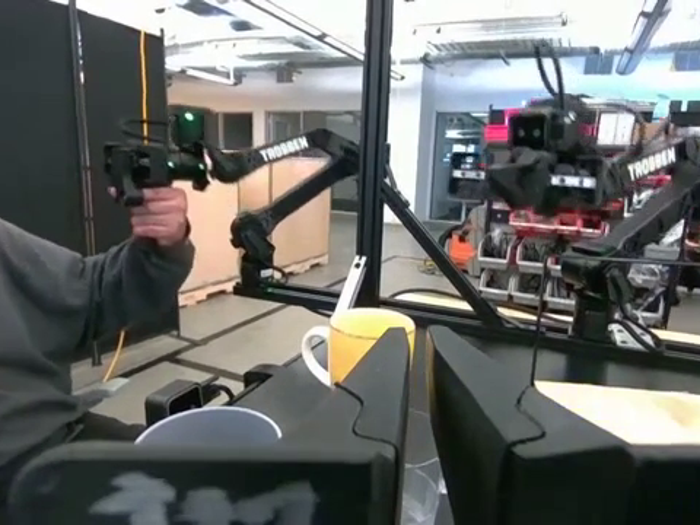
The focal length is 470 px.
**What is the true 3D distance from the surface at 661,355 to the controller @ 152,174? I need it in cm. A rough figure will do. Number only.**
72

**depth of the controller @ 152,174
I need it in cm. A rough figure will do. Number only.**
57

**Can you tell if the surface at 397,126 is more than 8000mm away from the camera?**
No.

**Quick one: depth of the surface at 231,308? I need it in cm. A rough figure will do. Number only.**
361

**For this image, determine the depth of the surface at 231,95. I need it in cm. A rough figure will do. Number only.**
515

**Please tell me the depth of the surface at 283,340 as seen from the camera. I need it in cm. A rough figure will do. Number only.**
301

